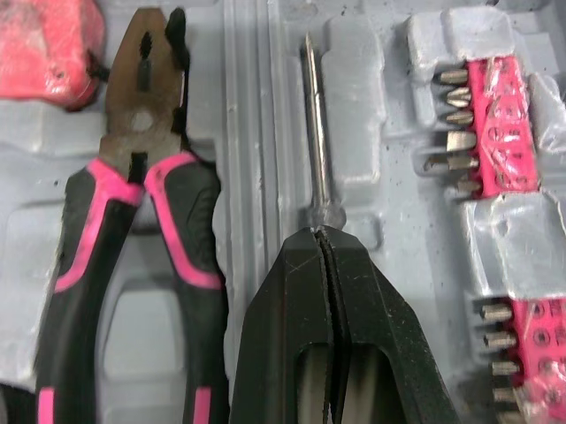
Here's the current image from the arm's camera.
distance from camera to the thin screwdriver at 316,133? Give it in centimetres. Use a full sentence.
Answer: The camera sees the thin screwdriver at 316,133 at a depth of 11.5 cm.
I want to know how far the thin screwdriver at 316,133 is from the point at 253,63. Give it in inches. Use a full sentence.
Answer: The thin screwdriver at 316,133 and the point at 253,63 are 1.3 in apart.
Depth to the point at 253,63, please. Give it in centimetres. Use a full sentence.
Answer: From the viewpoint of this photo, the point at 253,63 is 11.8 cm away.
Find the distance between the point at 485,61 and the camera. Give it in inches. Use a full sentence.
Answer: The camera sees the point at 485,61 at a depth of 4.6 in.
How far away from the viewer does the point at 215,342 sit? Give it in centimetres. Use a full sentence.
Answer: The camera is separated from the point at 215,342 by 10.1 cm.
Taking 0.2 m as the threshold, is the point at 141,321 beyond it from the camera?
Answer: no
